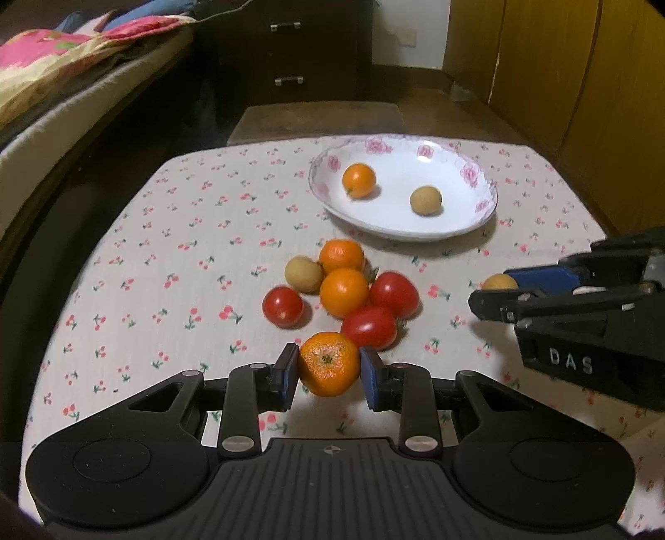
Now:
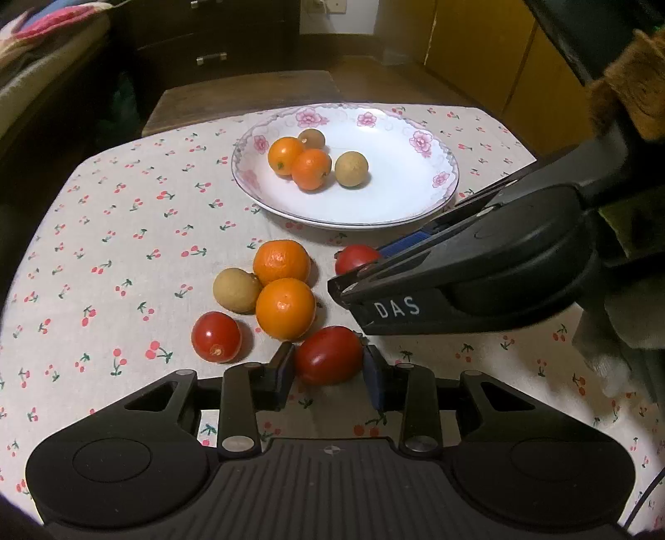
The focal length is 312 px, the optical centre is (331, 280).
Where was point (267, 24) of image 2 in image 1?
[342, 52]
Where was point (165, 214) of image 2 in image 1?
[247, 211]
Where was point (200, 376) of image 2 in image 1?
[262, 336]
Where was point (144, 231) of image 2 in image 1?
[227, 222]
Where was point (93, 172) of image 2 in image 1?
[180, 169]
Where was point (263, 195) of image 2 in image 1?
[333, 205]
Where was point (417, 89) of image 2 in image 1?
[481, 126]
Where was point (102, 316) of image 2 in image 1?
[184, 282]
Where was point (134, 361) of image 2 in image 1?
[208, 319]
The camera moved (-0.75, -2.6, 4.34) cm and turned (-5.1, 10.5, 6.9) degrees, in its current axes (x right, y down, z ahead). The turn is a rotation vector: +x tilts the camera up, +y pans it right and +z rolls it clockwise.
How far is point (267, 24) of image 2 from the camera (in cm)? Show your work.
Match in image 1: (342, 52)
Lens distortion: too large to triangulate
Depth ≈ 67.8 cm
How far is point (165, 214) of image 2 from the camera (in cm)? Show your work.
Match in image 1: (247, 211)
Lens distortion: too large to triangulate
Depth ≈ 23.2 cm
